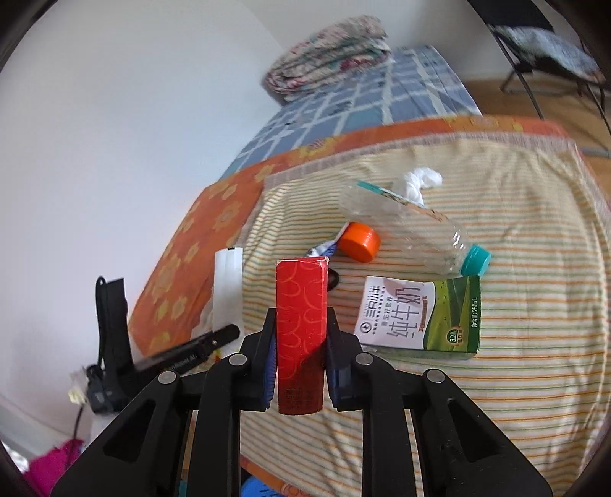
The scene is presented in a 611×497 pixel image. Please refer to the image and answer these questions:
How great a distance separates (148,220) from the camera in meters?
0.730

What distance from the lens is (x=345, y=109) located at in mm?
676

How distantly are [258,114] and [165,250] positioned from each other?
878 mm

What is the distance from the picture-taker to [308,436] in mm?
181

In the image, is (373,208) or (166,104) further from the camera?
(166,104)

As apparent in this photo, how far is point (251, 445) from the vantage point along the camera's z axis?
0.658 ft

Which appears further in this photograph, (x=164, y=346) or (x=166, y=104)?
(x=166, y=104)

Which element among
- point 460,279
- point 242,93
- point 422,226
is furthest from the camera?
point 242,93

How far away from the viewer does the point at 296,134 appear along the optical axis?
74.8 centimetres

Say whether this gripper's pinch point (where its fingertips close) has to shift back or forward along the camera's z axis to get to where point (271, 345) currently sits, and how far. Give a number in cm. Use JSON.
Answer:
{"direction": "back", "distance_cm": 4.1}

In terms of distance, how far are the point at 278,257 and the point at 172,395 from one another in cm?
29.5

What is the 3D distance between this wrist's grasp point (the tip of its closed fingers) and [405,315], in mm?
94

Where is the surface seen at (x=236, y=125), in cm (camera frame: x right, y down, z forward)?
(-32.2, -63.8, 101.8)

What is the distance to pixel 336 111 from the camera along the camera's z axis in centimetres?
70.5

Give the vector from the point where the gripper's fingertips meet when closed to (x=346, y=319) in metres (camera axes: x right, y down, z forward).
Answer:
(0.047, 0.033, 0.107)

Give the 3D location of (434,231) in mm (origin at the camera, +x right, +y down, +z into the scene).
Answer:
(122, -20, 191)

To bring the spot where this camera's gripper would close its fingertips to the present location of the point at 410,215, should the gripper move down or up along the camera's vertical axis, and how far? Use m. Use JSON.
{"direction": "up", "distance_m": 0.073}

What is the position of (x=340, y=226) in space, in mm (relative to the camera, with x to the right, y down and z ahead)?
(54, -37, 316)

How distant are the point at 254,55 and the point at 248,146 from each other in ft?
2.388

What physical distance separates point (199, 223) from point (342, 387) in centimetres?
71.2

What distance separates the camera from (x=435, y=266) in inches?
8.36

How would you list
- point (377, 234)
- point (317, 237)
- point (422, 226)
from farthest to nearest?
point (317, 237)
point (377, 234)
point (422, 226)

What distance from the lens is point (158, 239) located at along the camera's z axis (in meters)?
0.765

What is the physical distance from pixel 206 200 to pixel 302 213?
1.808 feet

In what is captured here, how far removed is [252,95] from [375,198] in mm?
1230

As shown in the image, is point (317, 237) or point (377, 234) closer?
point (377, 234)

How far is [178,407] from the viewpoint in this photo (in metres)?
0.055
